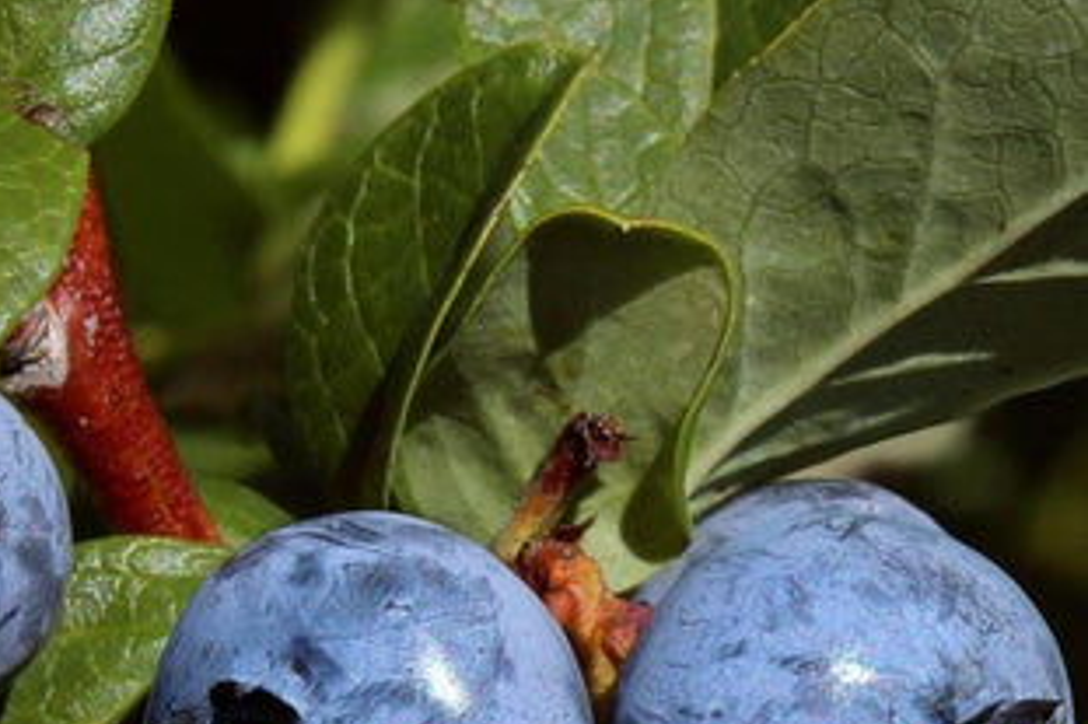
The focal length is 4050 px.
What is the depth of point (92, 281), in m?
0.13
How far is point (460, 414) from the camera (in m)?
0.13
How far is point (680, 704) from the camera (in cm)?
11.5
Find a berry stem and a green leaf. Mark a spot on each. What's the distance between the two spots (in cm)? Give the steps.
Berry stem: pixel (103, 393), depth ≈ 13.0 cm
Green leaf: pixel (407, 257), depth ≈ 12.6 cm
Gap across the image ≈ 1.0 cm
Depth gap = 13.0 - 12.6 = 0.4 cm
Distance = √(gap across the image² + depth gap²) = √(1.0² + 0.4²) = 1.1 cm
